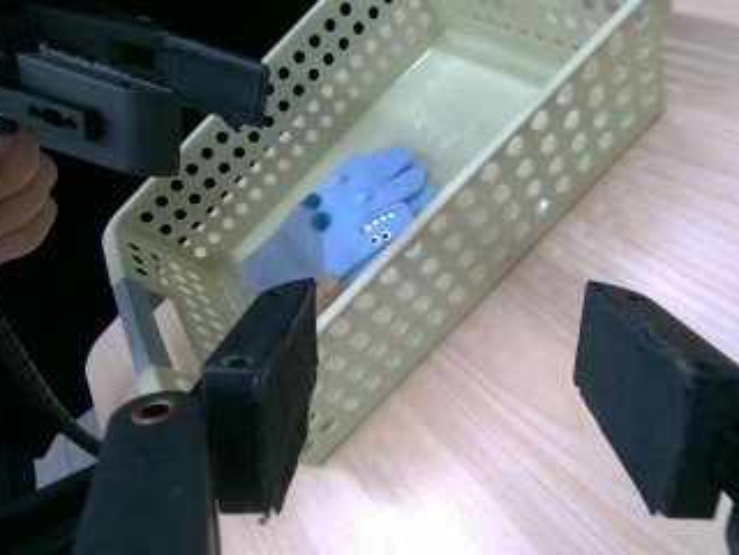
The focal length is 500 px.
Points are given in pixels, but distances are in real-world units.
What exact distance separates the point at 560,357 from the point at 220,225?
0.262 metres

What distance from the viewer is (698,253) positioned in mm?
213

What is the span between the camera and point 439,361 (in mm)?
259

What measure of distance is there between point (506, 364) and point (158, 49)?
0.199m

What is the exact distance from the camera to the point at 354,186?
1.073 ft

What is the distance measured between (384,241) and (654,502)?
0.763 ft

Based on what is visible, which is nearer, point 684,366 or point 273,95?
point 684,366

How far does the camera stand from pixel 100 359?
436mm

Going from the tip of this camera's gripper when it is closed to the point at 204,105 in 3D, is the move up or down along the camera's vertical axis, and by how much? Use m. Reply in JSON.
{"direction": "up", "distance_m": 0.073}

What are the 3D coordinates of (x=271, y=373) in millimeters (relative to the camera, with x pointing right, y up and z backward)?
(-13, -13, -70)

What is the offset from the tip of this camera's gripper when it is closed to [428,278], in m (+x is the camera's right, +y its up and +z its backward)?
(0.011, 0.006, -0.112)

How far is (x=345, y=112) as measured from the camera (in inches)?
15.07

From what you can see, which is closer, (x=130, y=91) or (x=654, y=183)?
(x=130, y=91)

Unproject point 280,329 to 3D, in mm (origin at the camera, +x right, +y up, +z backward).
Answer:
(-14, -8, -79)

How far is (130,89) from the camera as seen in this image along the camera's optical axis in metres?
0.132

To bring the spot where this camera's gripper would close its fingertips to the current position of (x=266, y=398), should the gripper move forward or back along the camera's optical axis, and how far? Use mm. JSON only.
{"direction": "back", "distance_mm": 43}

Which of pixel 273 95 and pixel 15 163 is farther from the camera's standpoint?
pixel 273 95

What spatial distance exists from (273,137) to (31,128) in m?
0.232

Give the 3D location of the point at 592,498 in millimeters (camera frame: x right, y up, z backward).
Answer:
(89, -88, -194)

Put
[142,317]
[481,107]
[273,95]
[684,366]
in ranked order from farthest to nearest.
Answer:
[273,95], [481,107], [142,317], [684,366]

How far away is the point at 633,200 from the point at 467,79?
15.8 cm

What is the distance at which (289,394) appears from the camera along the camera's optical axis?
0.265ft

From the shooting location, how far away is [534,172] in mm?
223

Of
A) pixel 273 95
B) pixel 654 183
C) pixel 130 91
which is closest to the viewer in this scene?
pixel 130 91

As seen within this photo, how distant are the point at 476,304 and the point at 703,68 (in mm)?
173

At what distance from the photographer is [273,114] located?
0.357 meters

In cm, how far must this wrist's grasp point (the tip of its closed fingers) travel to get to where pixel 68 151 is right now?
11.2
